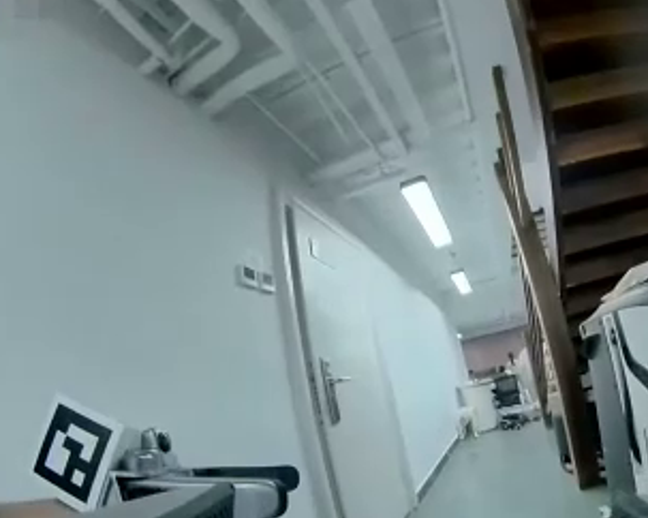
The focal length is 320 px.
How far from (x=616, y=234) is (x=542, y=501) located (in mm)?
1703

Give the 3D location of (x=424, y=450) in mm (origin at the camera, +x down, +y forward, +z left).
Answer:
(1599, 2303, -790)

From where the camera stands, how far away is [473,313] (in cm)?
353.8

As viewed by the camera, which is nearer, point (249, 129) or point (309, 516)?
point (309, 516)

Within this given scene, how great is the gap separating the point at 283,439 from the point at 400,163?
6.027 feet

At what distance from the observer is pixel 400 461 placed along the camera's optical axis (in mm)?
1909

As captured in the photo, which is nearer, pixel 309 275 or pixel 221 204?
pixel 221 204

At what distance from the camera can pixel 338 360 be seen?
1.72 meters

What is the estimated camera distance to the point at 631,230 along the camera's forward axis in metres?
1.34

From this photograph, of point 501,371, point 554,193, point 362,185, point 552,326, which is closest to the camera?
point 554,193

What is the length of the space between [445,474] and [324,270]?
87.53 inches

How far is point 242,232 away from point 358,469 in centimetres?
129.8

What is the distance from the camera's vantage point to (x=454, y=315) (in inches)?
143.22

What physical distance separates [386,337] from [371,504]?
4.240 feet

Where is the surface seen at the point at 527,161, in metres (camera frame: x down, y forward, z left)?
(-0.728, 1.932, -1.307)

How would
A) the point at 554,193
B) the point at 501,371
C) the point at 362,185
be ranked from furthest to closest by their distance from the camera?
1. the point at 501,371
2. the point at 362,185
3. the point at 554,193

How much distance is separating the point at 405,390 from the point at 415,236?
1.75 m

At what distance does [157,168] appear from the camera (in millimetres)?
1185

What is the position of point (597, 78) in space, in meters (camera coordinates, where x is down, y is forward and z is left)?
(-0.896, 1.083, -1.112)

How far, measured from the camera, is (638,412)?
0.63 metres

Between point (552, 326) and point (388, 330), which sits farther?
point (388, 330)

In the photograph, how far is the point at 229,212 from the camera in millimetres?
1452

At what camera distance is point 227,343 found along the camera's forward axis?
1.17 meters
